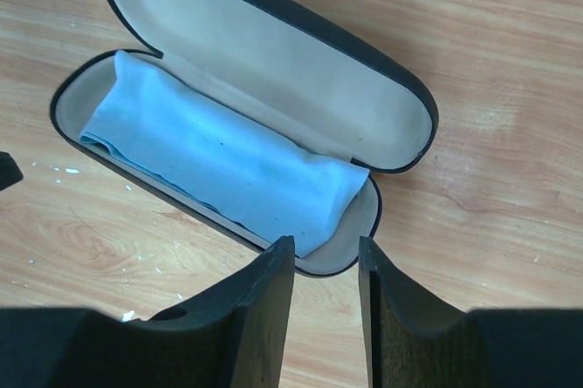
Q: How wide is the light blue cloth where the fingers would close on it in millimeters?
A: 46 millimeters
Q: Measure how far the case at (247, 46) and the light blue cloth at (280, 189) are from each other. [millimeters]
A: 68 millimeters
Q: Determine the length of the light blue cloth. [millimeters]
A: 126 millimeters
